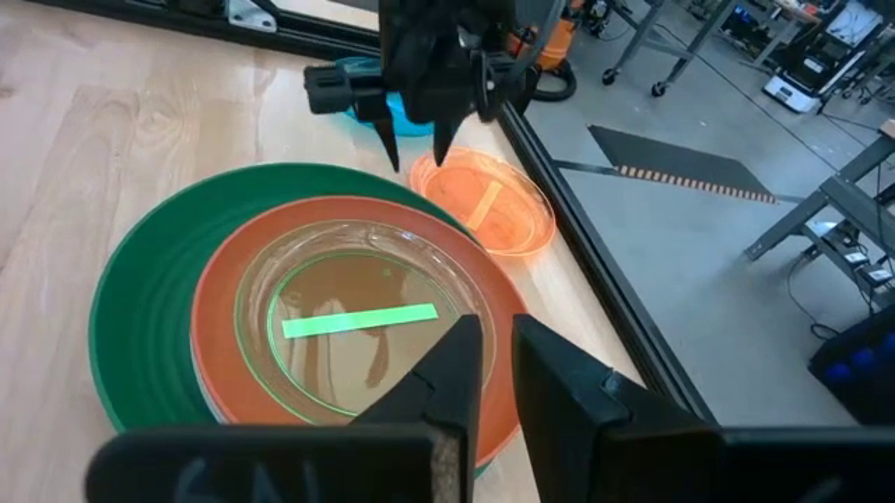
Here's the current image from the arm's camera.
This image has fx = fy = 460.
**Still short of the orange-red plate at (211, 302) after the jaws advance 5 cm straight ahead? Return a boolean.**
true

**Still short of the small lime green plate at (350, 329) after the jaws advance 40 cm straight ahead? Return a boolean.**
false

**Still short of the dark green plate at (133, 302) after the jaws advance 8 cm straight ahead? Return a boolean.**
true

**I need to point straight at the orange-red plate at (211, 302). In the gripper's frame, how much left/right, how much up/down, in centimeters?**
left: 13.4 cm; down: 5.0 cm

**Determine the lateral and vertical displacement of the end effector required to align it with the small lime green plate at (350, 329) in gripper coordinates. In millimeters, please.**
left: 72 mm; down: 86 mm

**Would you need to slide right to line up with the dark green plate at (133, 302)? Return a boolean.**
false

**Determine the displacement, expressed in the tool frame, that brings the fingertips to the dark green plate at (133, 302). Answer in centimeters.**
left: 18.2 cm; down: 5.5 cm; forward: 12.3 cm

